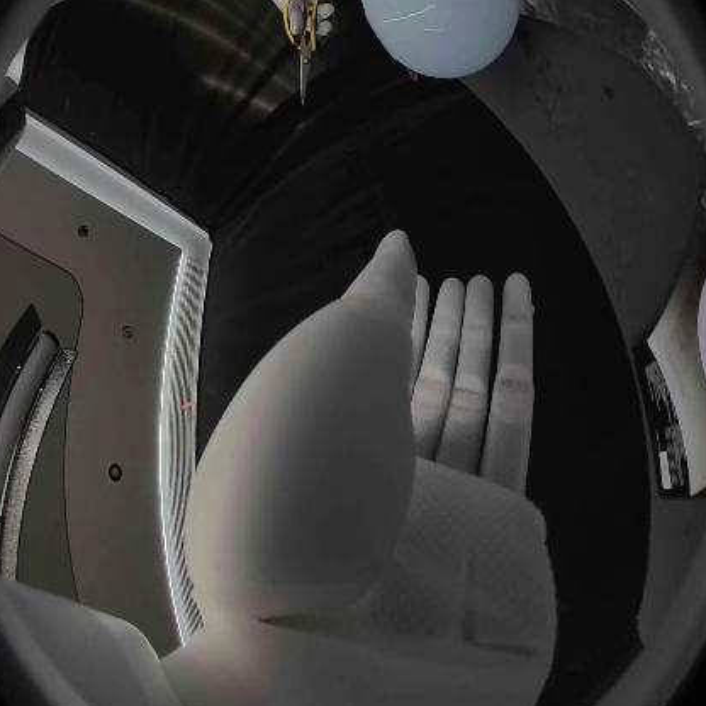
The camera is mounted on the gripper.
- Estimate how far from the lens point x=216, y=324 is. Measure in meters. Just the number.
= 1.305
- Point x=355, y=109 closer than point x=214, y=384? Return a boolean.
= true
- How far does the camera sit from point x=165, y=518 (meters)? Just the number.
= 0.939
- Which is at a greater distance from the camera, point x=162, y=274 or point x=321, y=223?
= point x=162, y=274
